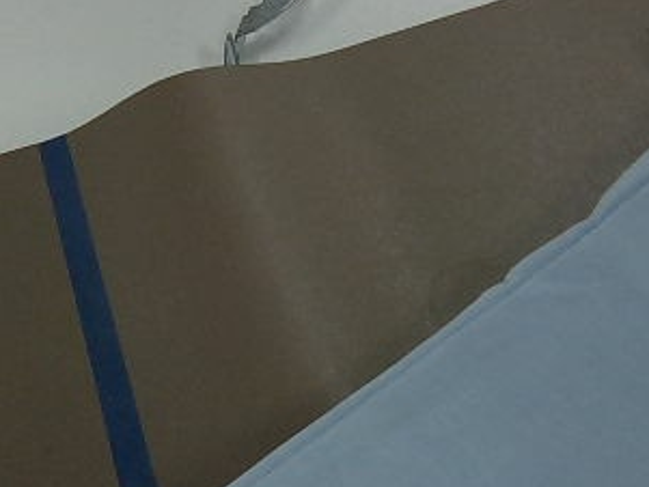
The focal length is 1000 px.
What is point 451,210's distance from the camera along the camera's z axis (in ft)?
1.039

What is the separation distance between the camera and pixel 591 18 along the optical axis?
35.9 centimetres

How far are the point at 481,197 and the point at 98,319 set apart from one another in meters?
0.124

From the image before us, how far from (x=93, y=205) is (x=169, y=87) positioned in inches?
2.04

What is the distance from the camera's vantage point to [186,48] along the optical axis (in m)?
0.510

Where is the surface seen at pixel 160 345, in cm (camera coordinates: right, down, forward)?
(-4.8, 3.0, 29.4)

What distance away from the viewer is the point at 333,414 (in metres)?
0.272

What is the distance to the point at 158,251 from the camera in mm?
312

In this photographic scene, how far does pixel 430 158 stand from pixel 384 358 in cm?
7.4

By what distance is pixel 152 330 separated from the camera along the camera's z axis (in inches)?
11.67

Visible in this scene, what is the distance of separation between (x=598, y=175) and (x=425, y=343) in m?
0.084

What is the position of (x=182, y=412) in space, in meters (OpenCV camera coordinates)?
(-0.040, 0.048, 0.281)

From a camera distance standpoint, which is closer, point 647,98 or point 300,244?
point 300,244

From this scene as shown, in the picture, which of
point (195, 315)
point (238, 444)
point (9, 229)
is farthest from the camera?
point (9, 229)

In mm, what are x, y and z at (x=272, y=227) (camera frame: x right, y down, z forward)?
(-16, -5, 316)

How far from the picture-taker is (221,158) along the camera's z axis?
330 millimetres

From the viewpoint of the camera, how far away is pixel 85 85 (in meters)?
0.499

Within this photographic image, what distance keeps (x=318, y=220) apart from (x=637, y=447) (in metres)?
0.112

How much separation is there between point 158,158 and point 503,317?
123 millimetres

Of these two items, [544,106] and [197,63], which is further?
[197,63]

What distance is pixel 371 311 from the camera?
0.298 meters

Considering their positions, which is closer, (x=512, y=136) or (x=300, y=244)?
(x=300, y=244)

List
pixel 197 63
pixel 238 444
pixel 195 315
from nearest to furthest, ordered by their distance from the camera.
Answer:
pixel 238 444 < pixel 195 315 < pixel 197 63
